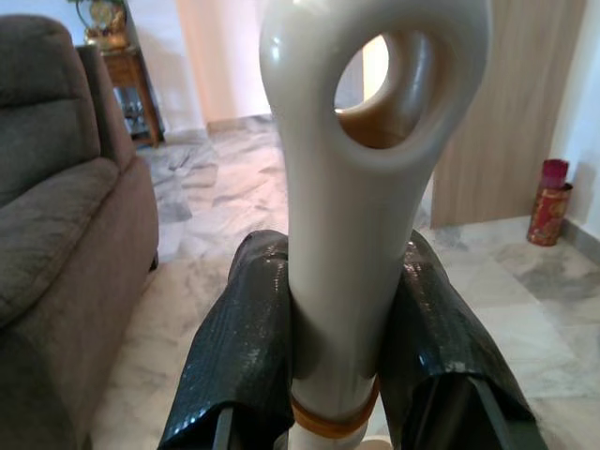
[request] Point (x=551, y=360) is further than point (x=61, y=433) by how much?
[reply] Roughly 6.0 inches.
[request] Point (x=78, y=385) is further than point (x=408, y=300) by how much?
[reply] Roughly 30.7 inches.
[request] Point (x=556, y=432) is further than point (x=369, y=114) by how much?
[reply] Roughly 30.8 inches.
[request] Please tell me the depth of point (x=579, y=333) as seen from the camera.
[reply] Roughly 41.8 inches from the viewpoint.
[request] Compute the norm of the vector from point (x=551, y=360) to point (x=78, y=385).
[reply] Straight line: 45.5 inches.
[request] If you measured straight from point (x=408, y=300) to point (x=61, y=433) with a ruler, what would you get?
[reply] Roughly 41.5 inches in a straight line.
